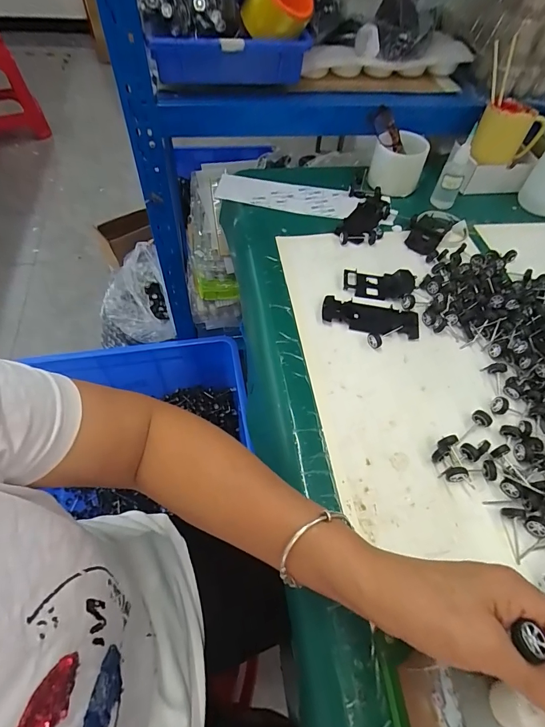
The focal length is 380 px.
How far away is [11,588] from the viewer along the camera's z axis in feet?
0.595

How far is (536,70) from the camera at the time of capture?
0.644 metres

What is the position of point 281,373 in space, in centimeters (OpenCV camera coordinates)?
(1.1, 1.2, 44.4)

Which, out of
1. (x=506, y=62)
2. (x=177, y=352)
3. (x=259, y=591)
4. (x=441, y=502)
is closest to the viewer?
(x=441, y=502)

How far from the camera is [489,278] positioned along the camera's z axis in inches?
20.90

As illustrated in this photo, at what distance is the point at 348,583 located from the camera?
237 mm

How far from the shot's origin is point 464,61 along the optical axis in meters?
0.671

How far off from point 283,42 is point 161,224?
13.81 inches

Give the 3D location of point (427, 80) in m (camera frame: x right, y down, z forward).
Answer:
(0.281, -0.511, 0.673)

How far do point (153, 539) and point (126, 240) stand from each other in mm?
1179

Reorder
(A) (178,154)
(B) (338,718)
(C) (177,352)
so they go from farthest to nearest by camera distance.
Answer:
(A) (178,154), (C) (177,352), (B) (338,718)

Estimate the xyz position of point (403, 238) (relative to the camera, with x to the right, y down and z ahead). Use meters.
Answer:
(0.208, -0.199, 0.593)

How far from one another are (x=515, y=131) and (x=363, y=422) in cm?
57.7

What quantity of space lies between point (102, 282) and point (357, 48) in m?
1.297

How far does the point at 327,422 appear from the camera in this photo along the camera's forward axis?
408 mm

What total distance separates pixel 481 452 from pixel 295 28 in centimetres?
63.4

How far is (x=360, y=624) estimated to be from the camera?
0.311 metres

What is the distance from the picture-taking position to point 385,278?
0.538m

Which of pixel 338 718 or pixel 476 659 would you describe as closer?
pixel 476 659

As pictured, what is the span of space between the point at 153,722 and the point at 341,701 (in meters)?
0.154

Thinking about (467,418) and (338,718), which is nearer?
(338,718)

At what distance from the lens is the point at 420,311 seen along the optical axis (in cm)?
50.0

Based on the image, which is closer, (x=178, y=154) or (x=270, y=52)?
(x=270, y=52)
